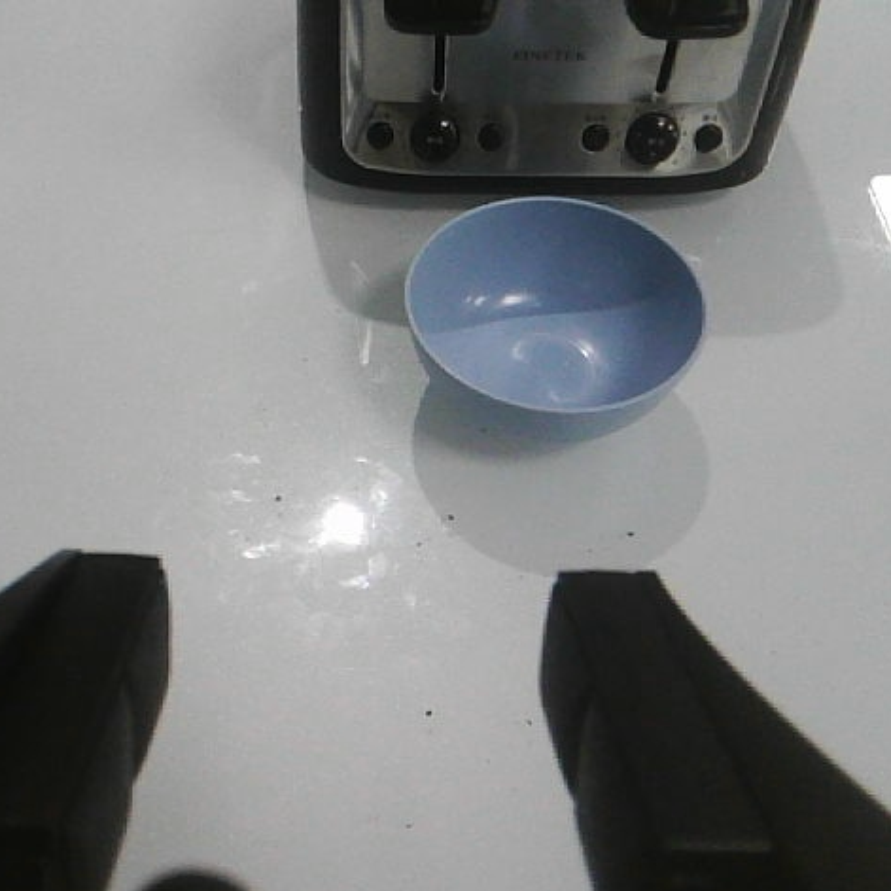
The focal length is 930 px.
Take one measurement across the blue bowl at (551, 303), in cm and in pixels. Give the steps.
True size ~ 13.3 cm
Opposite edges: (407, 305), (702, 305)
Size in pixels = 702 - 407 = 295 px
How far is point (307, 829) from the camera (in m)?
0.34
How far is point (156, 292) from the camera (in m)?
0.51
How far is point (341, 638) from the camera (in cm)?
38.0
